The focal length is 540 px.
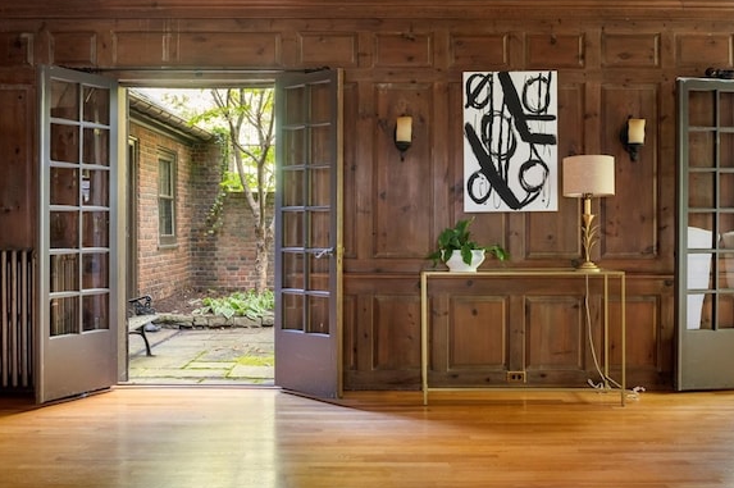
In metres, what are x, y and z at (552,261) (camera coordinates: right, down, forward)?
(1.39, 0.13, 3.98)

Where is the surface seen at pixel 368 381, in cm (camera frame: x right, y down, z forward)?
(1, 102, 403)

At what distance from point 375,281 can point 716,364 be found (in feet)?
8.56

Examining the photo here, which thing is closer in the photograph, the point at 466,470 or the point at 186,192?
the point at 466,470

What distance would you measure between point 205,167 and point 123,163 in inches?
223

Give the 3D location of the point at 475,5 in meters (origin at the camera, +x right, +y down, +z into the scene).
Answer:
(0.81, -1.77, 3.93)

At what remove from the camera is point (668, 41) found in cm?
397

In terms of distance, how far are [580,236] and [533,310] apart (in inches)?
25.8

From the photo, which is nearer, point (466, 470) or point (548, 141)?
point (466, 470)

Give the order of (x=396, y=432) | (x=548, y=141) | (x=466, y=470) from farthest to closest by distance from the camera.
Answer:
(x=548, y=141) → (x=396, y=432) → (x=466, y=470)

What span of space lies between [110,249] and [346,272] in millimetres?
1775

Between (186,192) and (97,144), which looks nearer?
(97,144)

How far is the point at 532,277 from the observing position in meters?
3.99

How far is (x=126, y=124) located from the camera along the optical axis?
13.9ft

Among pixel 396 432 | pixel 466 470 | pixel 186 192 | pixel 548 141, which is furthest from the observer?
pixel 186 192

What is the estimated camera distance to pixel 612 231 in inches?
157

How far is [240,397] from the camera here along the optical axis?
385 centimetres

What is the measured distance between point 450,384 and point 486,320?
546mm

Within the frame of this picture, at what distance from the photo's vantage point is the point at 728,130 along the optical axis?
12.9ft

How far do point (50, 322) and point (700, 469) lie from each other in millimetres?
4030

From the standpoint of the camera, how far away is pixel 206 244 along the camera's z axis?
9406 mm

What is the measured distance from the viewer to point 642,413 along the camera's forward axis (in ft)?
11.4

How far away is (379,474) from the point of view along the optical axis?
2609 mm
